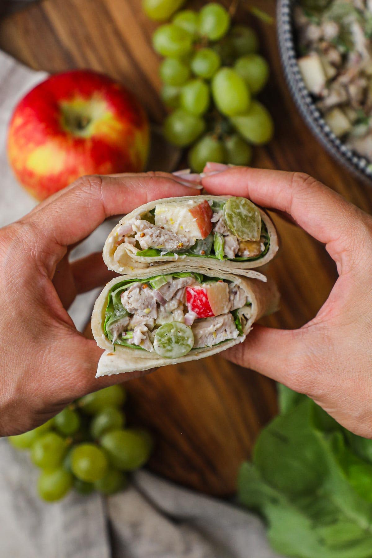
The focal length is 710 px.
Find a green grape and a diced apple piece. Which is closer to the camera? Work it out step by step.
Green grape: pixel (127, 449), depth ≈ 42.0 cm
Diced apple piece: pixel (186, 218), depth ≈ 31.6 cm
Comparison: 31.6 < 42.0
Answer: diced apple piece
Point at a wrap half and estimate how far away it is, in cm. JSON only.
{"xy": [175, 316], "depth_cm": 32.7}
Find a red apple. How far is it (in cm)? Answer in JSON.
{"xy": [76, 131], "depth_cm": 40.9}
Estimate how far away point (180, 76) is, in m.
0.415
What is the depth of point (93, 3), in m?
0.446
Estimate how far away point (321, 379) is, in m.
0.326
